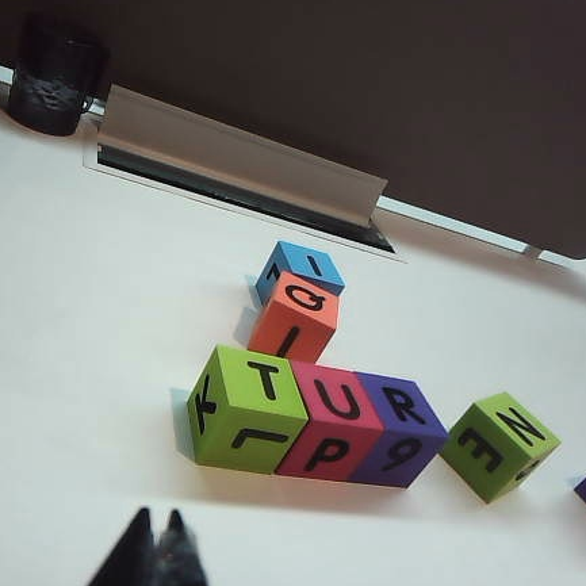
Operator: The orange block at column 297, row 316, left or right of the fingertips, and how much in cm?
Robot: Right 6.4cm
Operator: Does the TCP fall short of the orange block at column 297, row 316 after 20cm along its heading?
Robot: Yes
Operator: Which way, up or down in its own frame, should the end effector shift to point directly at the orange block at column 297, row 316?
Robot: Down
